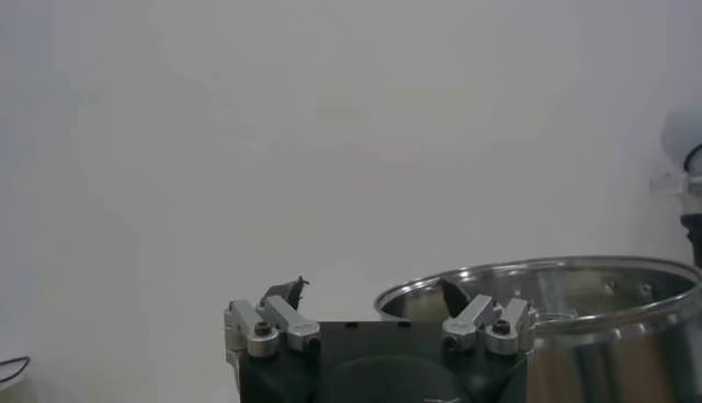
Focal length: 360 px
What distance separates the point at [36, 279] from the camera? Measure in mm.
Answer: Around 599 mm.
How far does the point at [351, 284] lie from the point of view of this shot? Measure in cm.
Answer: Close to 68.5 cm.
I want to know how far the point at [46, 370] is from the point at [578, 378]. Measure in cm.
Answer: About 77.2 cm apart.
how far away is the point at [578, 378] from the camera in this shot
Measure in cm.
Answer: The camera is 22.2 cm from the point at [578, 378].
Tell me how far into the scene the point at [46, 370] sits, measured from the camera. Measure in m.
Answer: Roughly 0.598 m.
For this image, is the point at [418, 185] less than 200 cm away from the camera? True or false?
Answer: True
